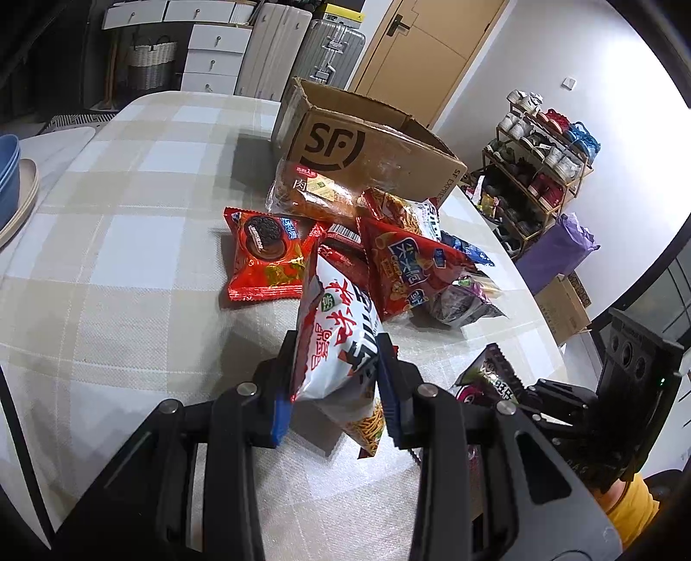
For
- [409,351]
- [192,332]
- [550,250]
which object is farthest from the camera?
[550,250]

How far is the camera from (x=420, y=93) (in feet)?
7.50

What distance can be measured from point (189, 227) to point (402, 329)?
0.21 m

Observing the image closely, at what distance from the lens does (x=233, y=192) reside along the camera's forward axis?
0.25 metres

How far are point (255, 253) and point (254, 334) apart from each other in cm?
5.9

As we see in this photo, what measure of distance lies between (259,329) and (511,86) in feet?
9.76

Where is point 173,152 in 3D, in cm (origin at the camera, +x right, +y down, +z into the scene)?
(-21.5, -15.3, 26.2)

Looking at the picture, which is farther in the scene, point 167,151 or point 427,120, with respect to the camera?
point 427,120

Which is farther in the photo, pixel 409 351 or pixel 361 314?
pixel 409 351

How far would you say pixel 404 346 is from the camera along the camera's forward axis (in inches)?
8.40

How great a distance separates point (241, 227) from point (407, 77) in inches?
111.24

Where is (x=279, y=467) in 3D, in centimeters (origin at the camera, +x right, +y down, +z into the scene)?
(-3.7, 11.5, 12.2)

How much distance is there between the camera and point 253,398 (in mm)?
71

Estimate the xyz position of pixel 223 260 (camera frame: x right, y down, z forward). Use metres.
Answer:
(-0.096, -0.010, 0.199)

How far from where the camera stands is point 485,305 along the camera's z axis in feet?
0.69

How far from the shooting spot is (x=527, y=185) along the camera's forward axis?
1503mm

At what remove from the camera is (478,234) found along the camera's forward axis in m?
0.44

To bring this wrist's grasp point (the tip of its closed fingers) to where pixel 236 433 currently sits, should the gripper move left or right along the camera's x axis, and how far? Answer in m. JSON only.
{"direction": "left", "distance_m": 0.027}

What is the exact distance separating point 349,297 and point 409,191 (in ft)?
0.78

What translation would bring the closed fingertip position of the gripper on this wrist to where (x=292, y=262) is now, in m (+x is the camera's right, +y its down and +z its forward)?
(-0.038, -0.043, 0.069)

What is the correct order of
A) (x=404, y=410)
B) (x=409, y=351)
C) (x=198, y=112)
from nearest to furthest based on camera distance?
(x=404, y=410), (x=409, y=351), (x=198, y=112)

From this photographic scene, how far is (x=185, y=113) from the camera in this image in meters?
0.34

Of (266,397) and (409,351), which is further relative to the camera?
(409,351)

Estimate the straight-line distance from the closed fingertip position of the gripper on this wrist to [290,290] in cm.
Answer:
7.8

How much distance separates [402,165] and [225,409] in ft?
0.94

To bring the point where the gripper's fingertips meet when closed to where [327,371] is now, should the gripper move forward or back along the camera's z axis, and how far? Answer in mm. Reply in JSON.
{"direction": "back", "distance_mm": 39}

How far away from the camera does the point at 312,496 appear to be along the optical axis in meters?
0.12
